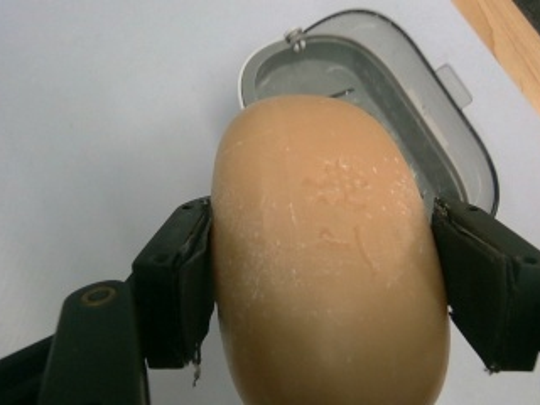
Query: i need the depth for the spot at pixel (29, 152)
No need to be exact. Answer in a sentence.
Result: The scene depth at the spot at pixel (29, 152) is 20 cm.
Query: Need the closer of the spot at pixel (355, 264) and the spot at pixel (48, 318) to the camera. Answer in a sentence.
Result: Comparing the spot at pixel (355, 264) and the spot at pixel (48, 318), the smaller distance from the camera belongs to the spot at pixel (355, 264).
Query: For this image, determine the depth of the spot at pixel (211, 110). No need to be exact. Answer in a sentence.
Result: The spot at pixel (211, 110) is at a depth of 21 cm.
